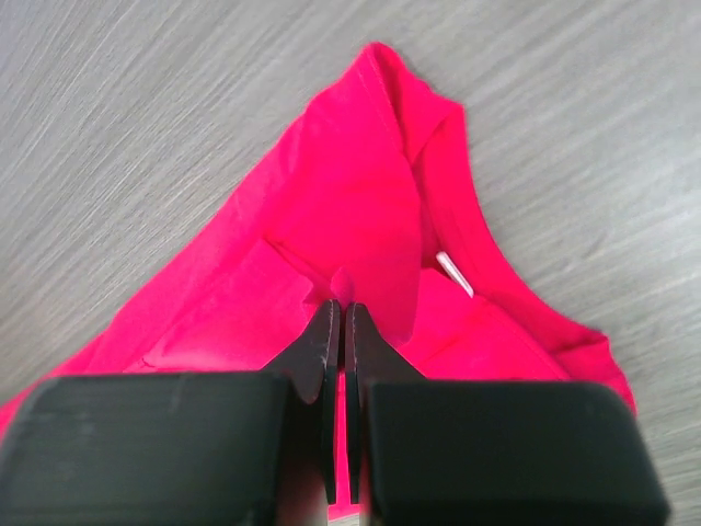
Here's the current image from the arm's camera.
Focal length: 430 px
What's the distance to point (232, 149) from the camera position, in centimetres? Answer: Roughly 30.6 centimetres from the viewpoint.
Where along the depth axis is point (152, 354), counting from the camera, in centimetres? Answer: About 33.8 centimetres from the camera.
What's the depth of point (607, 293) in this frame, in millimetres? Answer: 222 millimetres or so.
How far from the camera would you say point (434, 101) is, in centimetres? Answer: Its depth is about 23.9 centimetres.
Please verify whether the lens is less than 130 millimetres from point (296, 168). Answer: no
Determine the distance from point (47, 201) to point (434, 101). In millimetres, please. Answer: ~369 millimetres
